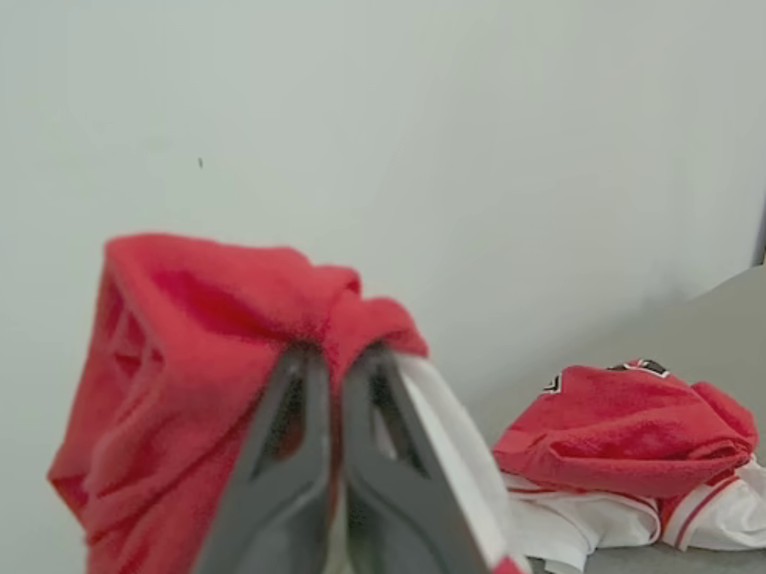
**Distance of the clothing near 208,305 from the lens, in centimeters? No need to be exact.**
10 centimeters.

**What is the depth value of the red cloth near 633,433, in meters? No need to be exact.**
0.51 meters.

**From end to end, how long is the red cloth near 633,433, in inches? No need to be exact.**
6 inches.

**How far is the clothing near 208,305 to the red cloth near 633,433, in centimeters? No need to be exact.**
48 centimeters.

